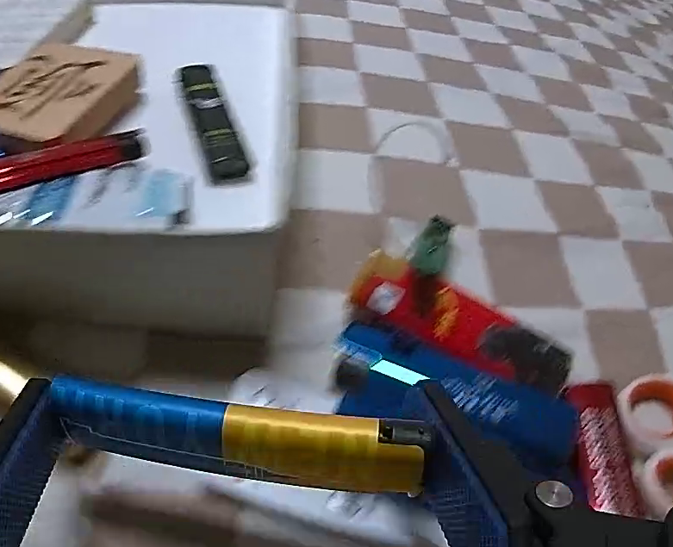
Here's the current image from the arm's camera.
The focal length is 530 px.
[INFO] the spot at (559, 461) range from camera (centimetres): 14.1
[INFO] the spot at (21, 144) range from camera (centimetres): 18.1
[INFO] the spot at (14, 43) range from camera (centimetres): 22.5
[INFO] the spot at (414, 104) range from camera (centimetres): 26.8
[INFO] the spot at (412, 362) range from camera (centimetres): 15.7
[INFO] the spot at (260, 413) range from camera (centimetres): 10.0
